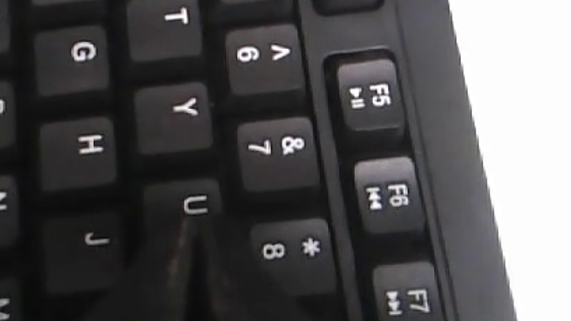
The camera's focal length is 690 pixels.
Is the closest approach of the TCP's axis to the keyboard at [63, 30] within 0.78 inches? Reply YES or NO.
NO.
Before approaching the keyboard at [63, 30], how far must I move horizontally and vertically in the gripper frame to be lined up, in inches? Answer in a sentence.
It's 1.0 inches to the left and 1.6 inches up in the gripper's frame.
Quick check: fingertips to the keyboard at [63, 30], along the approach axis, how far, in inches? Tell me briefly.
About 1.3 inches along the axis.
